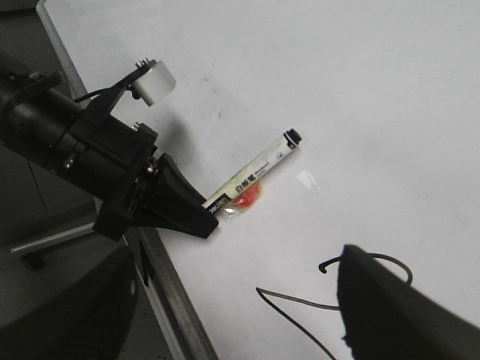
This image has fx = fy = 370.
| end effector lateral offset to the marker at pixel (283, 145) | 0.036 m to the right. |
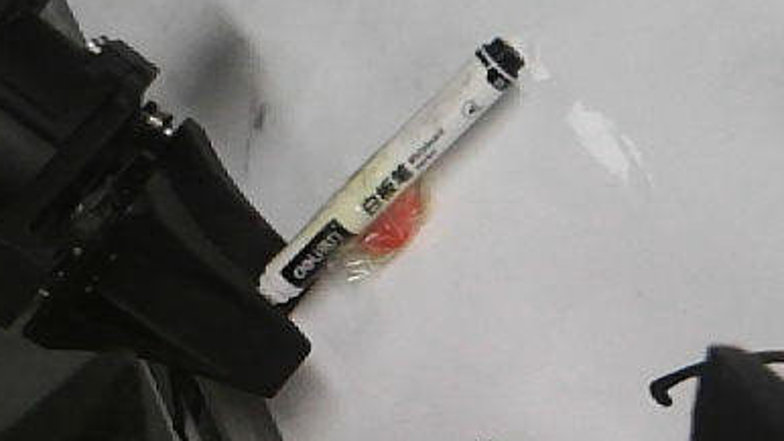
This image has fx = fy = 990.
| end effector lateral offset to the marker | 0.020 m to the right. |
